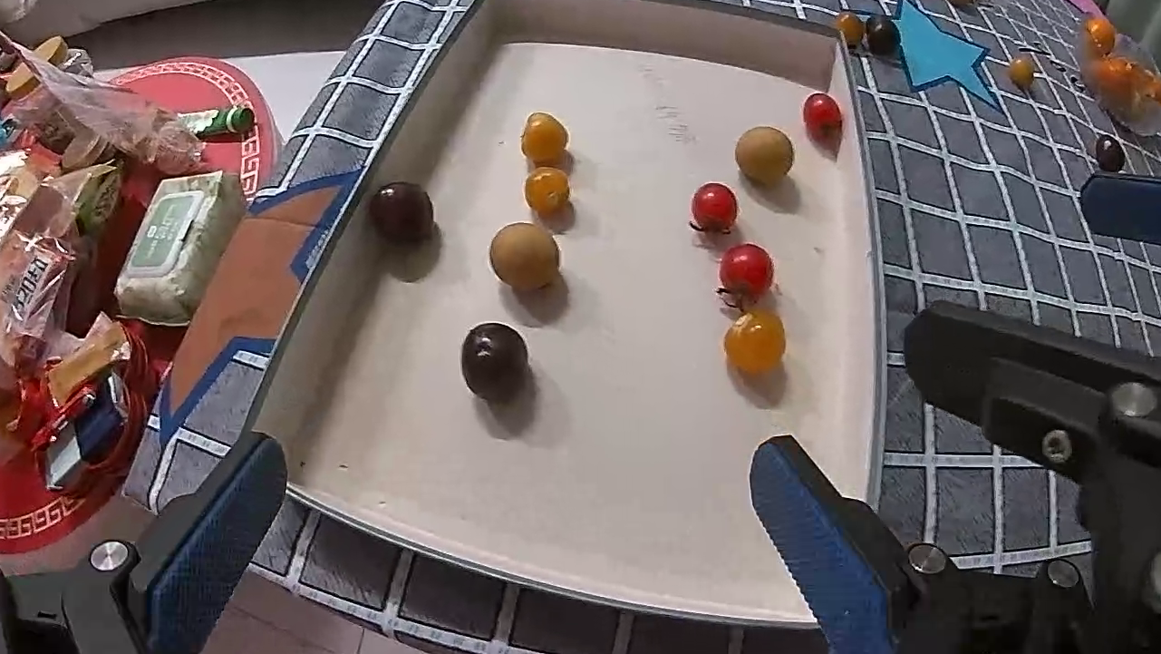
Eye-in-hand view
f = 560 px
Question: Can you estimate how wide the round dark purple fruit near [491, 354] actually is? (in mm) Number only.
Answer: 24

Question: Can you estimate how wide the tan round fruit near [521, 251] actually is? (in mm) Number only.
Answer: 27

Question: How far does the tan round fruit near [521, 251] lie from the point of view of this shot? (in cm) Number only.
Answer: 21.1

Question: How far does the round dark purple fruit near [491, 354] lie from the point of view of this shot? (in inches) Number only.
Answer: 7.6

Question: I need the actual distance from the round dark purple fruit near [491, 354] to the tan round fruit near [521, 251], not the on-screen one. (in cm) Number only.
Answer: 4.2

